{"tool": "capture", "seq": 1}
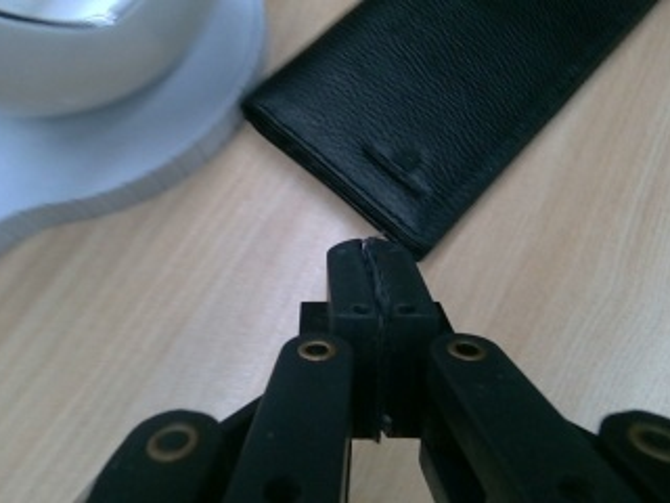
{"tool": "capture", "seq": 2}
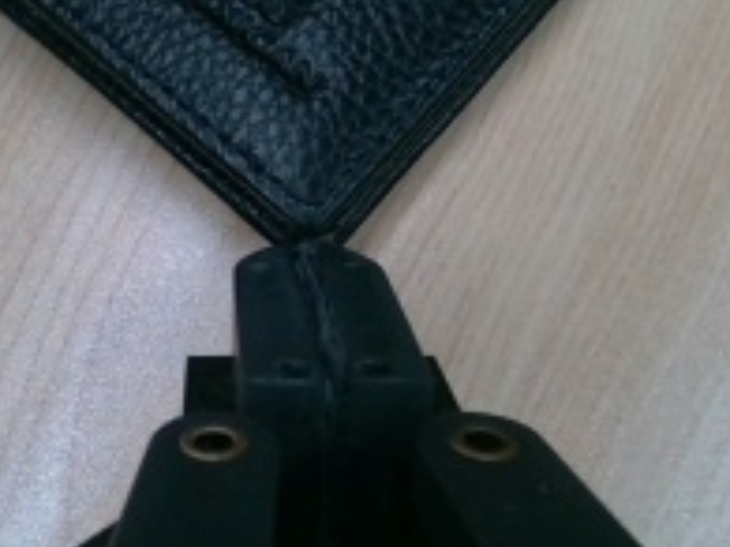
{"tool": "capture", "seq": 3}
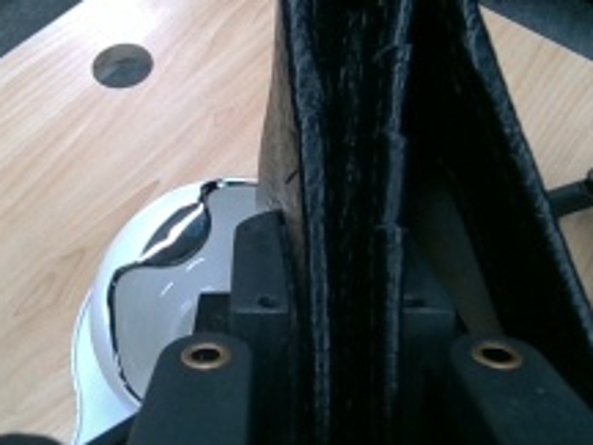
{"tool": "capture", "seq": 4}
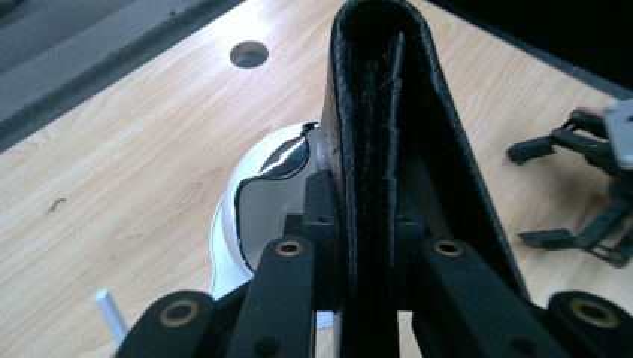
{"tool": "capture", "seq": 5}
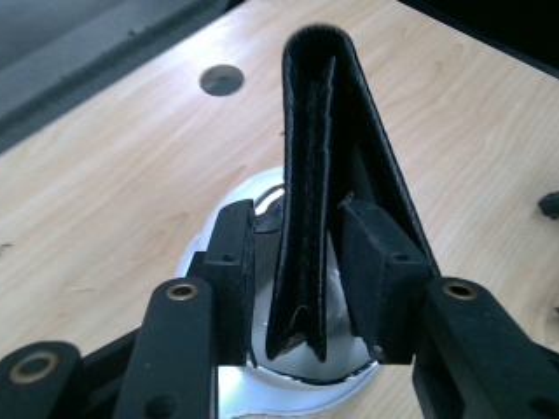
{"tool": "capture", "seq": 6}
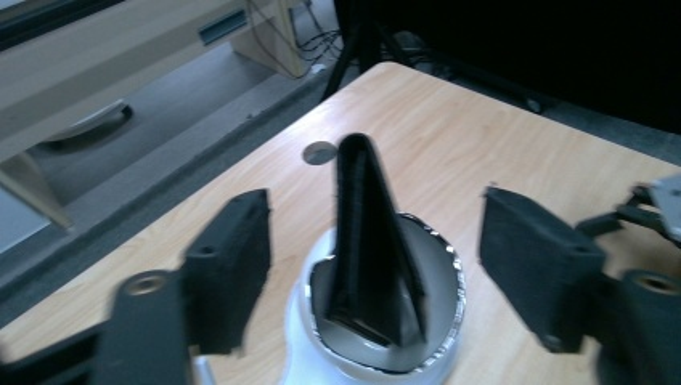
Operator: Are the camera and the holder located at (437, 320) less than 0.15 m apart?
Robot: No
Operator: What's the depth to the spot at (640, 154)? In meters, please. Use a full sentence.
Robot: From where the picture was taken, the spot at (640, 154) is about 0.430 m away.
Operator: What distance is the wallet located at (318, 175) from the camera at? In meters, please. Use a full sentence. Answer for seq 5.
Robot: Measured from the camera, the wallet located at (318, 175) is 0.102 m away.
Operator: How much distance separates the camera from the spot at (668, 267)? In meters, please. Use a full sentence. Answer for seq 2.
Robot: Measured from the camera, the spot at (668, 267) is 0.124 m away.
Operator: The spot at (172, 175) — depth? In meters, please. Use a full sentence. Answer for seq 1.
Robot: The range from the camera to the spot at (172, 175) is 0.176 m.
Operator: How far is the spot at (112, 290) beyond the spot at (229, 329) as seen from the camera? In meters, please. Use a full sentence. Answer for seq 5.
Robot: The spot at (112, 290) is more remote from the camera than the spot at (229, 329) by 0.222 m.
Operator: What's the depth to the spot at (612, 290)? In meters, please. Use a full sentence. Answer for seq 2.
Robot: Relative to the camera, the spot at (612, 290) sits at a depth of 0.122 m.
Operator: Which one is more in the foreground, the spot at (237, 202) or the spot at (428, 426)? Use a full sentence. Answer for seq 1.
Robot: Between the spot at (428, 426) and the spot at (237, 202), the nearer to the camera turns out to be the spot at (428, 426).
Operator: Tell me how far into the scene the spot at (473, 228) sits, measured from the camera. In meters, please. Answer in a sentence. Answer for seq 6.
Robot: The distance from the camera to the spot at (473, 228) comes out to 0.394 m.
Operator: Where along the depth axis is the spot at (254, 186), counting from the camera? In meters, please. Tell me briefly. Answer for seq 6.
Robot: The depth of the spot at (254, 186) is 0.478 m.
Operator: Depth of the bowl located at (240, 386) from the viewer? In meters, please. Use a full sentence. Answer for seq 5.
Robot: The photo places the bowl located at (240, 386) at a depth of 0.256 m.
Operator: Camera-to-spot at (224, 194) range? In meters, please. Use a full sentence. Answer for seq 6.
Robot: The spot at (224, 194) has a depth from the camera of 0.478 m.
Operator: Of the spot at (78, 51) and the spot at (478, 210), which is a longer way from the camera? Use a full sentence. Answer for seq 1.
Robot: Comparing how far the spot at (78, 51) and the spot at (478, 210) are from the camera, the farther is the spot at (478, 210).
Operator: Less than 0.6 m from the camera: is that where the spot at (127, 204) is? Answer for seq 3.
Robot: Yes
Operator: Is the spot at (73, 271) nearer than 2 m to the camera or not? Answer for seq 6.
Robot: Yes
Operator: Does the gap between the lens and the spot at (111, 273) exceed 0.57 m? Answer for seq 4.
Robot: No
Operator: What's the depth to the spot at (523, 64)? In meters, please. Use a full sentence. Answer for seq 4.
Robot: From where the picture was taken, the spot at (523, 64) is about 0.413 m away.
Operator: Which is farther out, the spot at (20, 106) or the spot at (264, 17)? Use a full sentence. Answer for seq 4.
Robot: Of the spot at (20, 106) and the spot at (264, 17), the one farther from the camera is the spot at (20, 106).
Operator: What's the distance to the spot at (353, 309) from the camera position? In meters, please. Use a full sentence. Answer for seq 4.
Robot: From where the picture was taken, the spot at (353, 309) is about 0.077 m away.
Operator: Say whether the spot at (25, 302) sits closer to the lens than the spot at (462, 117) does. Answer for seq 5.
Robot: Yes
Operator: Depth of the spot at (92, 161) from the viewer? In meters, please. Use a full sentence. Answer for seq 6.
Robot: In camera coordinates, the spot at (92, 161) has a depth of 1.487 m.
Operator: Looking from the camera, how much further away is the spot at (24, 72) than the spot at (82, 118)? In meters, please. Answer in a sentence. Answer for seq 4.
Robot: The distance from the camera to the spot at (24, 72) minus the distance to the spot at (82, 118) comes out to 0.784 m.
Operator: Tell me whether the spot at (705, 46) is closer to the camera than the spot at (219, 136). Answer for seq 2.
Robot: No
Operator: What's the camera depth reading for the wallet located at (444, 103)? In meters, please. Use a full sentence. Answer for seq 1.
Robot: In camera coordinates, the wallet located at (444, 103) has a depth of 0.179 m.
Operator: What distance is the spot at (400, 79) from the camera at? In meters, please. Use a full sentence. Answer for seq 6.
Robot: Measured from the camera, the spot at (400, 79) is 0.594 m away.
